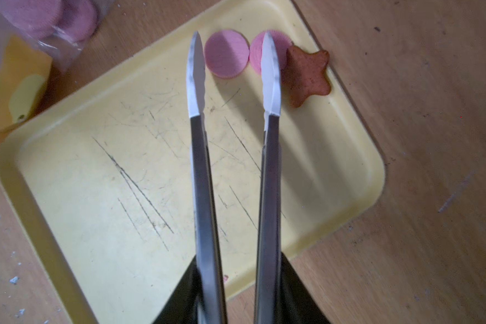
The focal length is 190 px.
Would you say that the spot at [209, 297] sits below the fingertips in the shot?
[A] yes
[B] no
[A]
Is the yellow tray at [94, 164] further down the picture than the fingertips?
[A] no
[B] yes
[A]
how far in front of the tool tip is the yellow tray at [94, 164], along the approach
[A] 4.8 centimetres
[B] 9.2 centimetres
[B]
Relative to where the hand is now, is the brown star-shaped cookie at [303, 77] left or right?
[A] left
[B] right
[B]
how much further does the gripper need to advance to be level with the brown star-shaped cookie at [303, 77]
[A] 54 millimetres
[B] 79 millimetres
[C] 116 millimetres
[C]
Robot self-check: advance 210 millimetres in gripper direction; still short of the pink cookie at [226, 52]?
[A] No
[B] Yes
[A]
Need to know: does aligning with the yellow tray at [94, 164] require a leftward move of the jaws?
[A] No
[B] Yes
[B]
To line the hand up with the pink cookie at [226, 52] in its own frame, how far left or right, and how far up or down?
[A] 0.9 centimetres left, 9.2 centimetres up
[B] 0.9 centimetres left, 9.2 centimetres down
[A]
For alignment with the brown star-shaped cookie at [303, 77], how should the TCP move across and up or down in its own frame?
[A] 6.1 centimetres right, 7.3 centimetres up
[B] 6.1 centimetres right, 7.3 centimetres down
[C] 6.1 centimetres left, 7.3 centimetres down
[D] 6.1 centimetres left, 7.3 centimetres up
[A]
